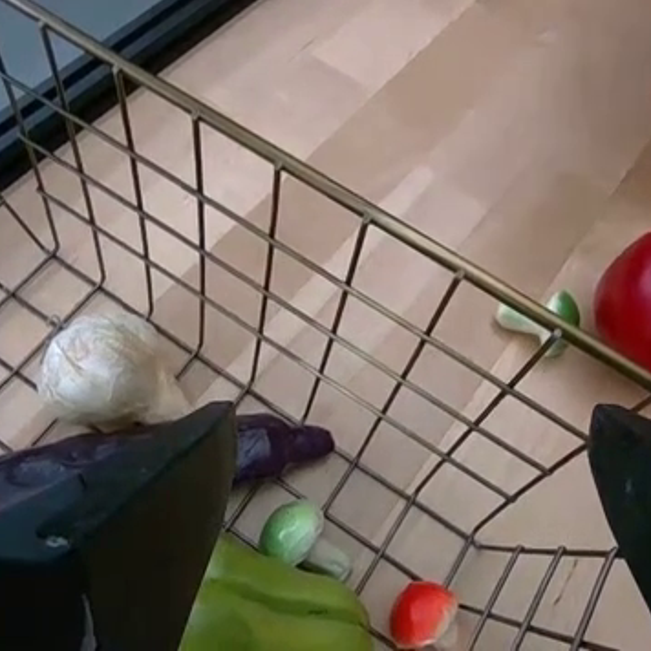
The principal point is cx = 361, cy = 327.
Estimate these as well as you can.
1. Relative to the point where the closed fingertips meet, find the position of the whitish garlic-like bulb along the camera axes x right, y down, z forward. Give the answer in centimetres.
(-10.4, 0.0, 10.8)
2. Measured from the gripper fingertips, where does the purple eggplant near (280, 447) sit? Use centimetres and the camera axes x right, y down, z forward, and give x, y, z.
(-4.1, 2.7, 11.8)
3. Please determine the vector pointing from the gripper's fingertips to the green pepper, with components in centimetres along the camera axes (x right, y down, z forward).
(-3.9, 6.9, 7.7)
